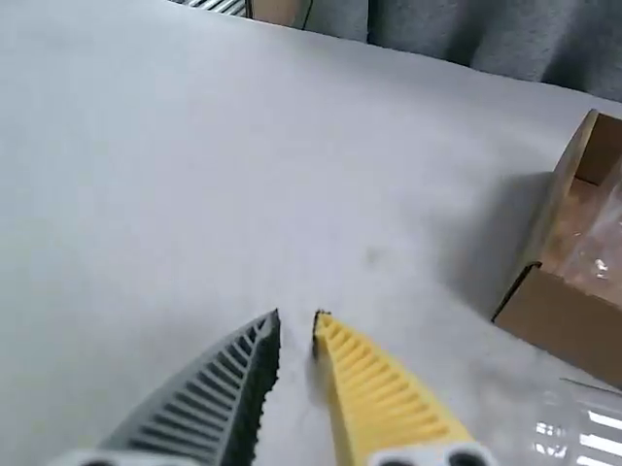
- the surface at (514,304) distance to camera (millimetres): 207
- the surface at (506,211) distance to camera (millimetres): 283
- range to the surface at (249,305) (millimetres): 223
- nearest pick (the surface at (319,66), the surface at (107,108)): surface at (107,108)
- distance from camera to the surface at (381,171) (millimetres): 302
